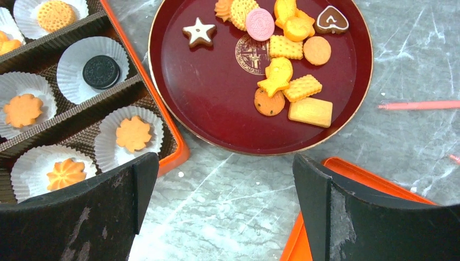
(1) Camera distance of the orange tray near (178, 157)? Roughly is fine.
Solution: 10 inches.
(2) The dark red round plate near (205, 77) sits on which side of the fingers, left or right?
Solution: Left.
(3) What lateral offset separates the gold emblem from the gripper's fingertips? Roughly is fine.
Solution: Right 1 inch.
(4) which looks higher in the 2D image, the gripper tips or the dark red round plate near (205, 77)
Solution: In the 2D image, the dark red round plate near (205, 77) appears higher than the gripper tips.
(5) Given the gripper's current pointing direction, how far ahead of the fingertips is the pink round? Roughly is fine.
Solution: 10 inches.
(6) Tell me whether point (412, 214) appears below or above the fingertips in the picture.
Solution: Point (412, 214) appears below the fingertips in the picture.
